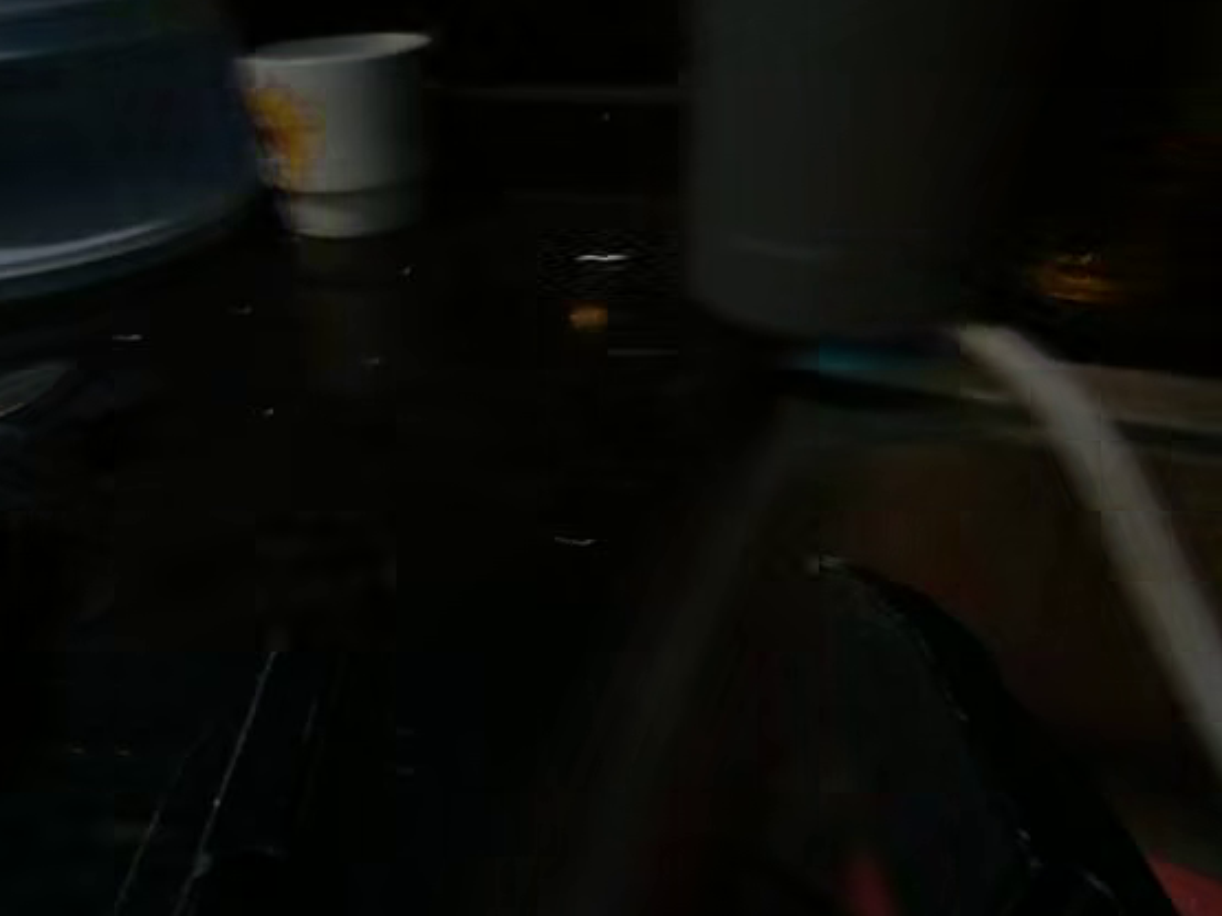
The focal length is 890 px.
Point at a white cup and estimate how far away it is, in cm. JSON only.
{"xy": [333, 102], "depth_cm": 39.7}
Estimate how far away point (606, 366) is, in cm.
30.8
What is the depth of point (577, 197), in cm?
46.4
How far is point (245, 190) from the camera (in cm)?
45.6
